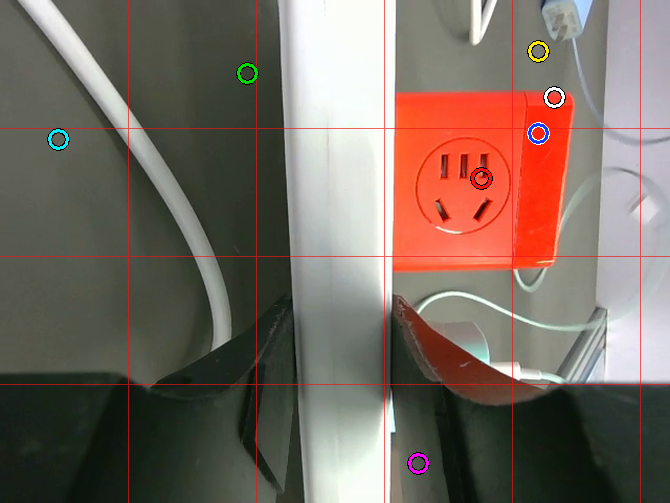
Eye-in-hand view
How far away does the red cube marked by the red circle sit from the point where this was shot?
13.1 centimeters

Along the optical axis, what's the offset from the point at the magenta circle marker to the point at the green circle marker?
7.5 centimeters

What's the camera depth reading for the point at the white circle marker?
12.8 centimeters

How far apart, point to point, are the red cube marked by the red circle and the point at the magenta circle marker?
8.7 centimeters

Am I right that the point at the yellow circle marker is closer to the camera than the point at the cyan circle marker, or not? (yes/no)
no

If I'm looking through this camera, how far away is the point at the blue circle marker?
12.8 centimeters

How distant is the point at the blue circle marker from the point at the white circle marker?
1.2 centimeters

